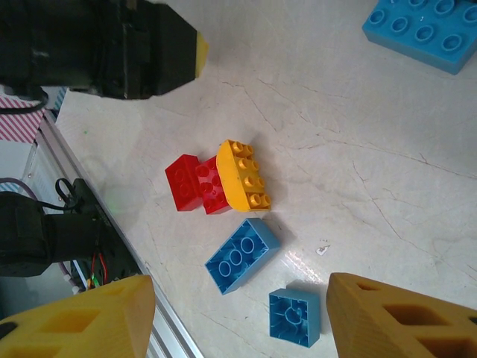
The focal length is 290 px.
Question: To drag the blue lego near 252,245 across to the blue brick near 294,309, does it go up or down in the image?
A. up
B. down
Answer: B. down

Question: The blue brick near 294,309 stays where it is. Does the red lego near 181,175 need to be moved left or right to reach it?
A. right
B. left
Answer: A. right

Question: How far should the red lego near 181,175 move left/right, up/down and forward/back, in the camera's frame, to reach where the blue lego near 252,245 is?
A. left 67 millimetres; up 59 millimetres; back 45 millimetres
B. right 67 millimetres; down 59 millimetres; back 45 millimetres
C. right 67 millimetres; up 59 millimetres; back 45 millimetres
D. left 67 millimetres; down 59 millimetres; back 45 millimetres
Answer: B. right 67 millimetres; down 59 millimetres; back 45 millimetres

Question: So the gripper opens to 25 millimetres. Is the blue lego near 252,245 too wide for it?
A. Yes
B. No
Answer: A. Yes

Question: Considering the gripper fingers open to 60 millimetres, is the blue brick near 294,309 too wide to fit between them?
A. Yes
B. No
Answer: B. No

